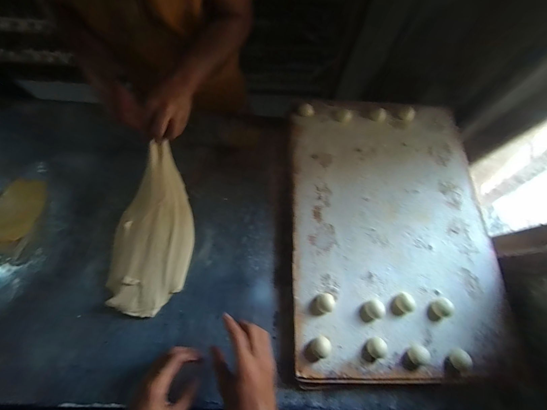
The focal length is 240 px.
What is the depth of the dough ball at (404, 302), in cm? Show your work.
Edge pixels: (397, 294), (413, 310)
Real span ≈ 4.3 cm
Span in pixels = sqrt((413 - 397)^2 + (310 - 294)^2) = 23 px
Depth = focal length * real span / span in pixels = 240 * 4.3 / 23 = 44.9 cm
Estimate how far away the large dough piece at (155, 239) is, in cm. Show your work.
Edge pixels: (167, 140), (127, 315)
Real span ≈ 35.4 cm
Span in pixels = sqrt((167 - 127)^2 + (315 - 140)^2) = 180 px
Depth = focal length * real span / span in pixels = 240 * 35.4 / 180 = 47.2 cm
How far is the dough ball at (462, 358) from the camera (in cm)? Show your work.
Edge pixels: (451, 350), (470, 368)
Real span ≈ 4.4 cm
Span in pixels = sqrt((470 - 451)^2 + (368 - 350)^2) = 26 px
Depth = focal length * real span / span in pixels = 240 * 4.4 / 26 = 40.6 cm
